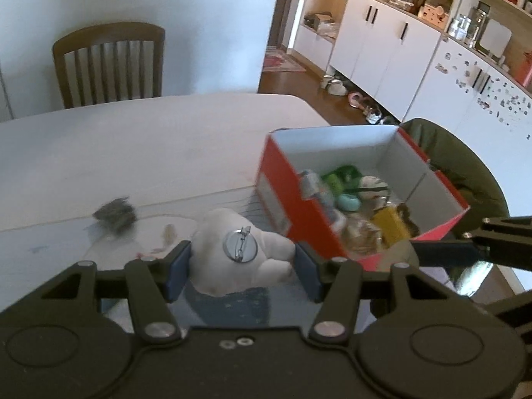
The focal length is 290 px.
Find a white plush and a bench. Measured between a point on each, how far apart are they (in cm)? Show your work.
White plush: pixel (241, 256), depth ≈ 14.0 cm
Bench: pixel (98, 148), depth ≈ 47.1 cm
Gap across the image ≈ 28.3 cm
Depth gap = 47.1 - 14.0 = 33.1 cm
Distance = √(gap across the image² + depth gap²) = √(28.3² + 33.1²) = 43.5 cm
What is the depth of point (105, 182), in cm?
42.1
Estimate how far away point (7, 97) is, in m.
0.918
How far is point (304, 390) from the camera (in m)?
0.041
